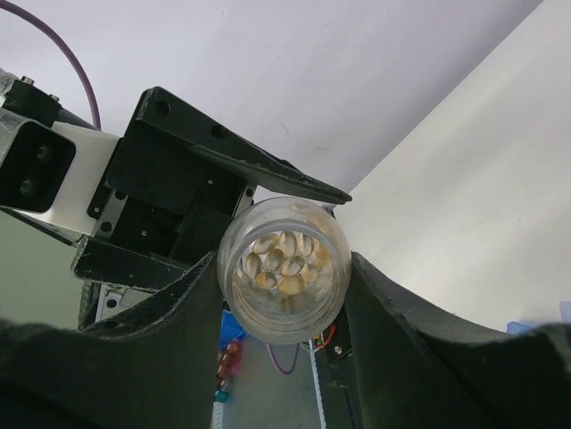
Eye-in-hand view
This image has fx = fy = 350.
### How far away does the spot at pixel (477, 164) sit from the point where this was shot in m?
0.584 m.

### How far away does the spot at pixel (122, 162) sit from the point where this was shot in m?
0.188 m.

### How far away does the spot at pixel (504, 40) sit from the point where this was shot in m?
0.668 m.

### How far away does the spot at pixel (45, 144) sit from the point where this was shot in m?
0.174 m.

